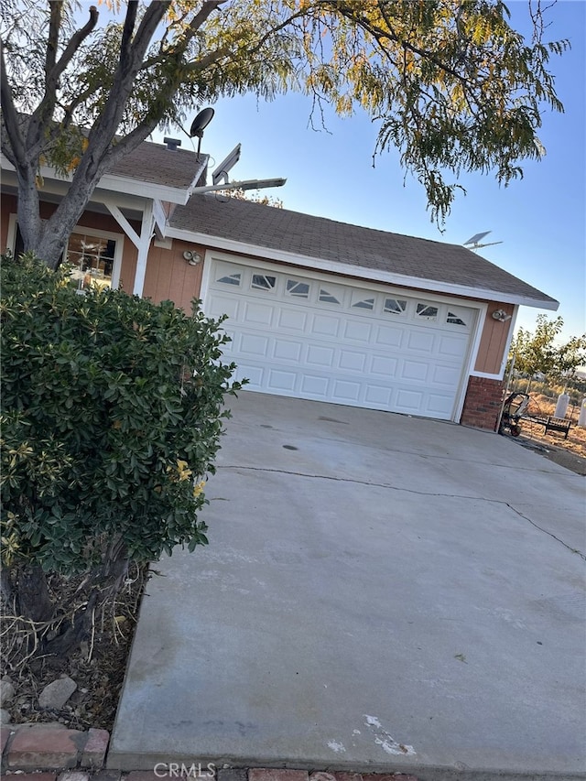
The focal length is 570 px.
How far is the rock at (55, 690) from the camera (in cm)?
229.9
